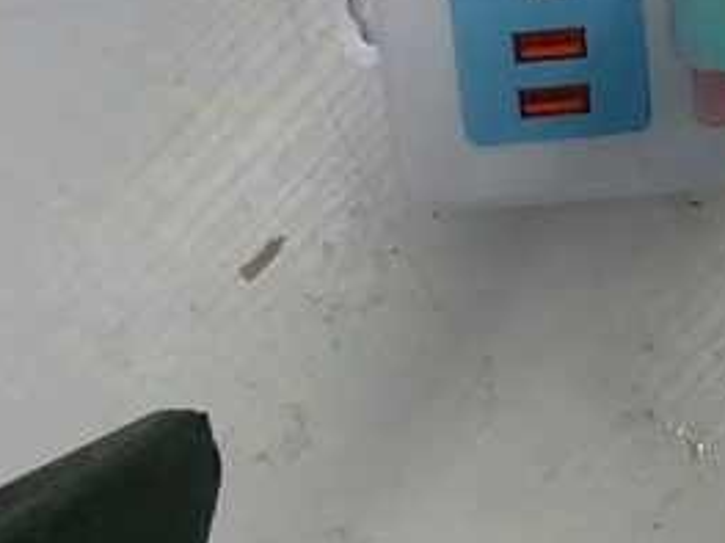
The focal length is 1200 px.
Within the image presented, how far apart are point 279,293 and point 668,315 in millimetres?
83

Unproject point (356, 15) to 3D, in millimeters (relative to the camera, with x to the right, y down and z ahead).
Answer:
(0, -52, 247)

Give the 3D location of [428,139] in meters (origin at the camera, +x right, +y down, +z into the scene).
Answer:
(0.013, -0.024, 0.219)

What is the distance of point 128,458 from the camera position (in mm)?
130

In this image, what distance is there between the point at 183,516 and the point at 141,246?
4.93 inches

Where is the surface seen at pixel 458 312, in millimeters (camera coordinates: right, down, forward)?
(21, 9, 256)

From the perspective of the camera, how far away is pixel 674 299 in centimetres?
24.7

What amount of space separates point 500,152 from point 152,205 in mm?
82

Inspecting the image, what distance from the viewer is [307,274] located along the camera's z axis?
10.25 inches

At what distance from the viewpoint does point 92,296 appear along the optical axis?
270mm

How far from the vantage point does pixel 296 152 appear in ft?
0.838

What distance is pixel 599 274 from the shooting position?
0.249 metres

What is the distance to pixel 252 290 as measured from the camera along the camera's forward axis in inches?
10.36

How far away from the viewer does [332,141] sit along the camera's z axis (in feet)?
0.832

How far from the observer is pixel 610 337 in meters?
0.252
